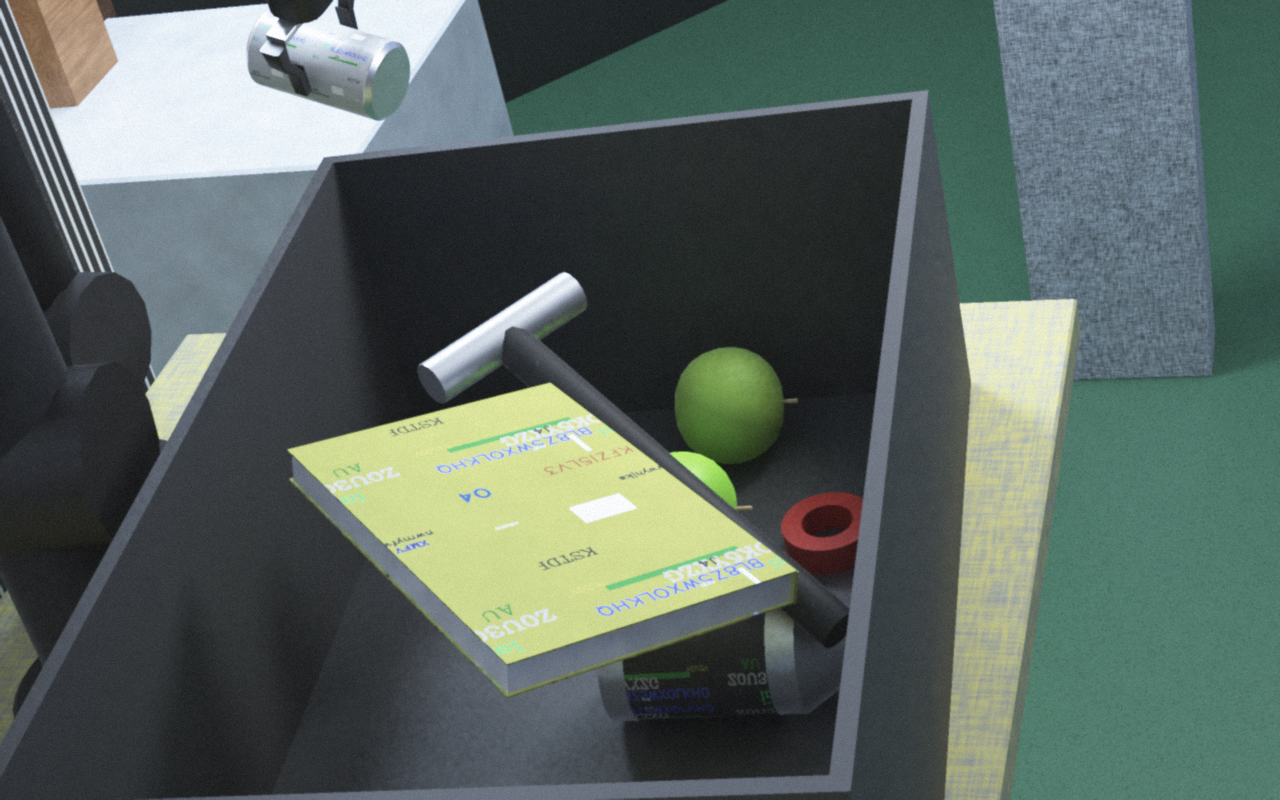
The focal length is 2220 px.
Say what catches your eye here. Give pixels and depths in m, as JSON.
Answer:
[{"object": "can", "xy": [337, 67], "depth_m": 1.771}]

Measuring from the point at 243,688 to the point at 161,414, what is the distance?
45.6 centimetres

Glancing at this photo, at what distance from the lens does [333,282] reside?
4.719ft

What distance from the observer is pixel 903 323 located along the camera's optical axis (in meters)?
1.162

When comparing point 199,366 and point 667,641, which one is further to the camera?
point 199,366

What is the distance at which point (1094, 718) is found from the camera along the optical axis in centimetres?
239.6

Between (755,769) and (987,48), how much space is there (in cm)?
270.7

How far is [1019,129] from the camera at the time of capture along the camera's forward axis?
2.714 m

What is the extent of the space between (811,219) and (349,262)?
30.7cm

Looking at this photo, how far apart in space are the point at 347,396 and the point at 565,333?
0.158 meters

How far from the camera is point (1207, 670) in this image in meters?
2.421

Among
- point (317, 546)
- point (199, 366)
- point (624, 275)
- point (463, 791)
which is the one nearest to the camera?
point (463, 791)

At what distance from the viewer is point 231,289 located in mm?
2339

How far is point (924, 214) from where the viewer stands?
4.246 feet

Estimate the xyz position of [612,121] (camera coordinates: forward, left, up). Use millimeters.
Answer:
(3816, 47, 480)

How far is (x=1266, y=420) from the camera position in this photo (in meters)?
2.762

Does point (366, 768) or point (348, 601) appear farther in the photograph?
point (348, 601)

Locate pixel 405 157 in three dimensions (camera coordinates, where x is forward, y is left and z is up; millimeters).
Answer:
(1443, 153, 158)
